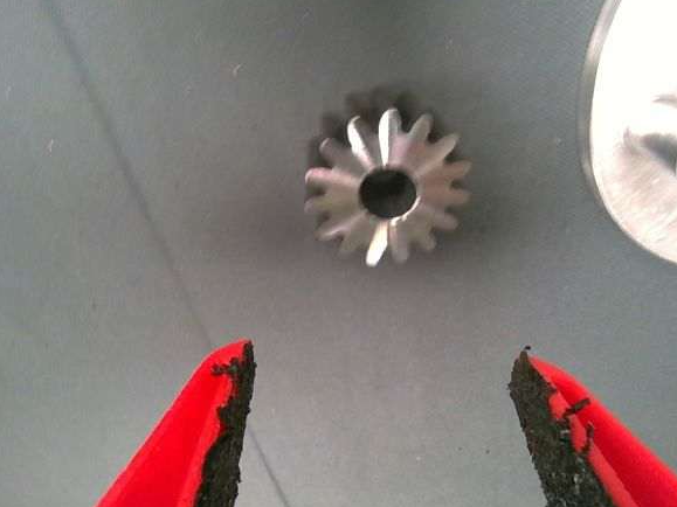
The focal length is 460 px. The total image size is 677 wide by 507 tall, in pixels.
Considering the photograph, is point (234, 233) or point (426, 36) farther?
point (234, 233)

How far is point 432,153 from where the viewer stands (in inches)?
4.77

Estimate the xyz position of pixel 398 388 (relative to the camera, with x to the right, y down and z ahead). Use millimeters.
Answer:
(26, 58, 197)

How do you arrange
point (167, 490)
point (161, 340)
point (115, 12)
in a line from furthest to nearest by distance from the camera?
1. point (161, 340)
2. point (115, 12)
3. point (167, 490)

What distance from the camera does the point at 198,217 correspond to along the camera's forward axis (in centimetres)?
14.9

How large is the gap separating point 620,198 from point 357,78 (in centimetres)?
9.0

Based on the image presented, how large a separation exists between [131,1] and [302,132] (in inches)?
2.13

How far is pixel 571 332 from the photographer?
18.3 cm

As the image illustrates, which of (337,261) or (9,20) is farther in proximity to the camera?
(337,261)

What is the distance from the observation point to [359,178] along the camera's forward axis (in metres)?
0.126

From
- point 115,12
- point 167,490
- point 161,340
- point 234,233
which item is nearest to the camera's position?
point 167,490

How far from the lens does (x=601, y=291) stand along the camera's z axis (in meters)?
0.172

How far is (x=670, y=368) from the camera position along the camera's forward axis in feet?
0.645

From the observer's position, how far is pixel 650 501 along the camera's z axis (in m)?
0.061

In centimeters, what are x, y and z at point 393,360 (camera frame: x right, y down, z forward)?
(2.3, 4.4, 18.8)

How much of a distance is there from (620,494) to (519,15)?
0.113 meters

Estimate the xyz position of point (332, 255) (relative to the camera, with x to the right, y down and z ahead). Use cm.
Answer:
(-0.2, 0.1, 15.9)

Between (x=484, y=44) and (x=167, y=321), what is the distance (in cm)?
14.2

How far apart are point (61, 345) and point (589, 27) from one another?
0.208 meters

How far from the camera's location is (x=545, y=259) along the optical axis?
16.3cm

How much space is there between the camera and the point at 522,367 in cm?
9.2

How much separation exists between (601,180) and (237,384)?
12.3 cm

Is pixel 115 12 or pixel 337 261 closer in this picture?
pixel 115 12
